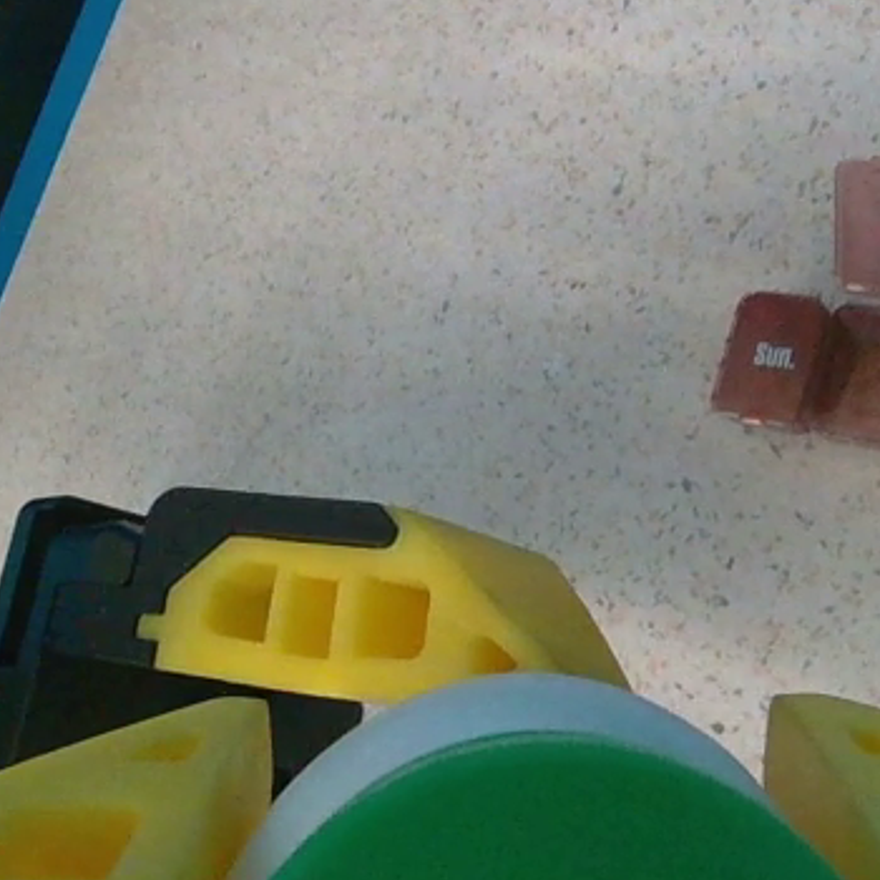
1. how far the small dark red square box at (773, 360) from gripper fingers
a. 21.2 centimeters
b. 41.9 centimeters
a
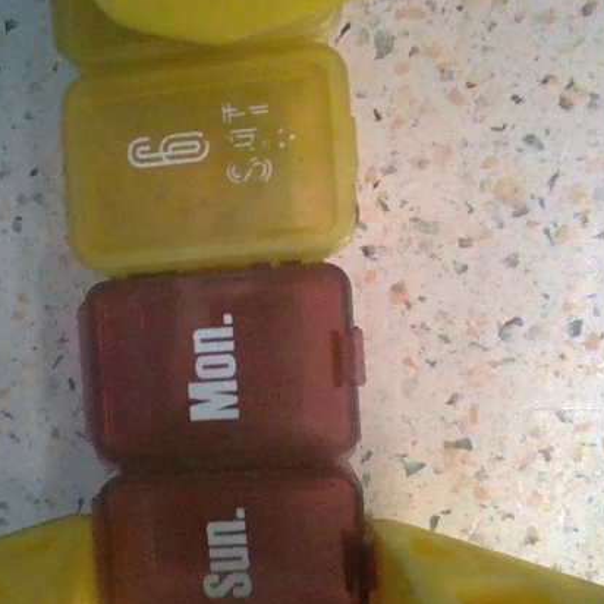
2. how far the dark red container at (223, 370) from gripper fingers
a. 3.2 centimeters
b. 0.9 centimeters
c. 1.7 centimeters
a
